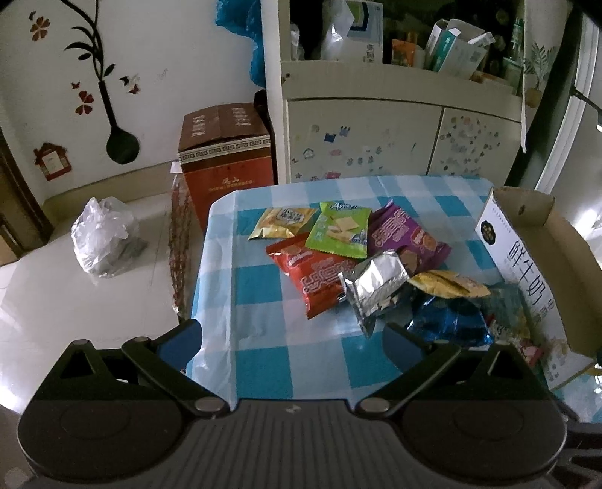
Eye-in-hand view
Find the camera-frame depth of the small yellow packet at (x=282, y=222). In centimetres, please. roughly 35.9 centimetres
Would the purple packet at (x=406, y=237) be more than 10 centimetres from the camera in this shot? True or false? true
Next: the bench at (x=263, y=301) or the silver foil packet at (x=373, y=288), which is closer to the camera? the silver foil packet
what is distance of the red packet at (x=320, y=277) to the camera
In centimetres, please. roughly 29.4 centimetres
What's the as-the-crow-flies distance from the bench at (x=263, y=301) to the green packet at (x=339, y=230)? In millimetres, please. roughly 120 millimetres
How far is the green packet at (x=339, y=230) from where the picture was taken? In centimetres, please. roughly 32.5 centimetres
